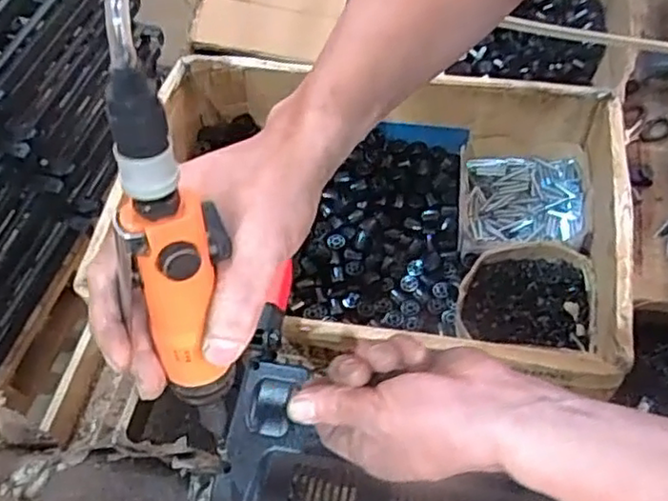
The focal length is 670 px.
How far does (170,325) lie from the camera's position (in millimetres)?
340

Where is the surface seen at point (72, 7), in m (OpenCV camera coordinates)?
(-0.558, -0.520, 1.427)

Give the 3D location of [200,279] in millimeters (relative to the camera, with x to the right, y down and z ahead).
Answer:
(-63, 14, 316)

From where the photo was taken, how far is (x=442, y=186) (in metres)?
0.835

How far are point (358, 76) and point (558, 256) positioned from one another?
1.470ft

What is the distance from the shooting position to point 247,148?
1.166 feet

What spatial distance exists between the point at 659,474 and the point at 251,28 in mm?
754

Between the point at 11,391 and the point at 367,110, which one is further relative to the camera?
the point at 11,391

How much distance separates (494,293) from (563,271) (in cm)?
8.0

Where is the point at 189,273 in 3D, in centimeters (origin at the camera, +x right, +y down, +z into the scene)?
(-6.8, 1.1, 31.1)

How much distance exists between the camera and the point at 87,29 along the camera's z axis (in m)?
1.524

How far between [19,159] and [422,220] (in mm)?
933

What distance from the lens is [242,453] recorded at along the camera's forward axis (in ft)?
1.593

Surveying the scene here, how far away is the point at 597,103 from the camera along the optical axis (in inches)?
28.99

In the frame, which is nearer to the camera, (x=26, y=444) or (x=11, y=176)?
(x=26, y=444)

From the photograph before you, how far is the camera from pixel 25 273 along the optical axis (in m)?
1.462

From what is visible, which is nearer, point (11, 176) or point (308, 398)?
point (308, 398)

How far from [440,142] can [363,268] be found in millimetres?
194

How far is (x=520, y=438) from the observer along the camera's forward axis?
379 mm

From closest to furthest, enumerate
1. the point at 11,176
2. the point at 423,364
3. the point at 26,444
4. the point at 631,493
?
1. the point at 631,493
2. the point at 423,364
3. the point at 26,444
4. the point at 11,176

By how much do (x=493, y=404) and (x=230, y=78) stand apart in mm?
579

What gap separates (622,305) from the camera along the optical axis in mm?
594

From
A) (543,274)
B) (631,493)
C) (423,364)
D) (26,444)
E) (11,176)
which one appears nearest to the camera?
(631,493)
